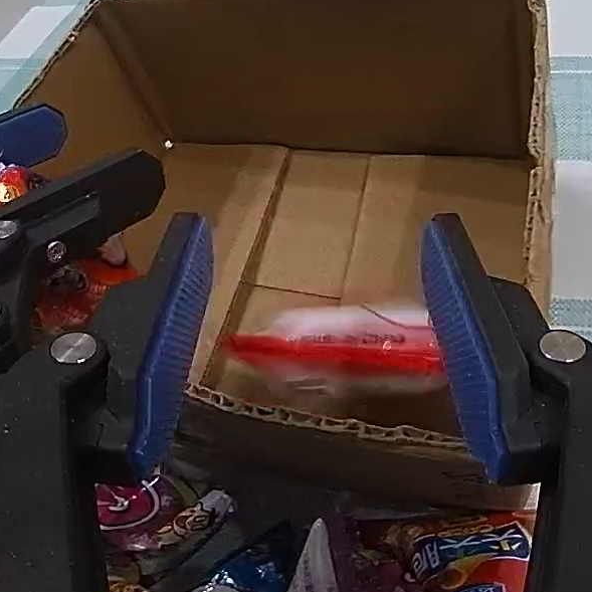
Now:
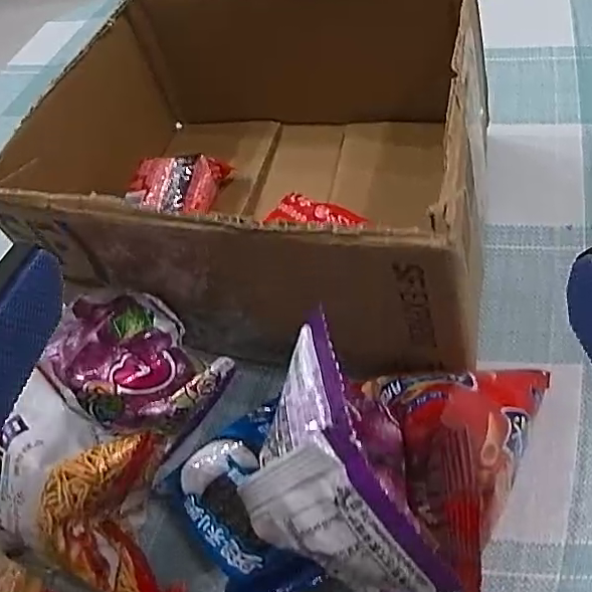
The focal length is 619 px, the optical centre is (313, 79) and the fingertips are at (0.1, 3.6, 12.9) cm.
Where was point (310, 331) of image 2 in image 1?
[325, 529]
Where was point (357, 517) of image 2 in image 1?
out of view
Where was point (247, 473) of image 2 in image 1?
out of view
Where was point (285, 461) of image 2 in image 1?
out of view
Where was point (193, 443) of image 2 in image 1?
[181, 580]
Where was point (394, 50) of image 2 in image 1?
[435, 71]
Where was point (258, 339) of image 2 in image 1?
[260, 466]
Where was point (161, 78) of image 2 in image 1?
[142, 91]
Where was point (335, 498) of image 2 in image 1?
out of view
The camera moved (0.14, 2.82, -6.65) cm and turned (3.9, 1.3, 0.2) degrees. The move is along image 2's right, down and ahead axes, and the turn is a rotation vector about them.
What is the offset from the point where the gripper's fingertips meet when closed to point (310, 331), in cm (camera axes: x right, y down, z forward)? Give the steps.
Same point in image 1: (325, 529)
Lens distortion: too large to triangulate
Depth: about 15.9 cm
Right of the camera: about -0.1 cm
Down from the camera: about 6.9 cm
From the fingertips = (right, down, depth) - fingertips = (-0.1, 6.9, 15.9) - (0.1, 3.6, 12.9) = (-0.2, 3.3, 3.0) cm
Between the fingers? no
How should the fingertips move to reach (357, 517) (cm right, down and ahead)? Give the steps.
Same point in image 1: out of view, so can't triangulate
Depth: about 11.4 cm
Right of the camera: about 1.0 cm
Down from the camera: about 9.9 cm
From the fingertips = (right, down, depth) - fingertips = (1.0, 9.9, 11.4) - (0.1, 3.6, 12.9) = (0.9, 6.3, -1.5) cm
Between the fingers? no
